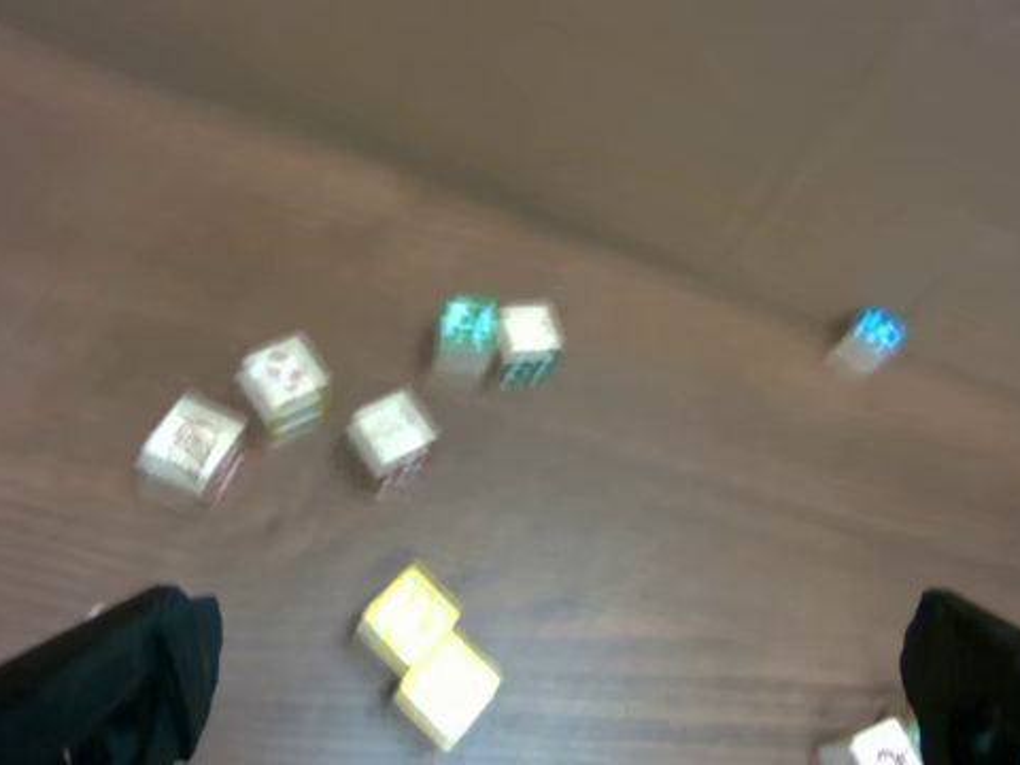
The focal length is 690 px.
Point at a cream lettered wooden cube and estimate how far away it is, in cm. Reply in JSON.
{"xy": [451, 683], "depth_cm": 27.1}
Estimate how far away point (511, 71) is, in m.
0.41
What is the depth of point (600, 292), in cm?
46.8
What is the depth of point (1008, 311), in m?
0.48
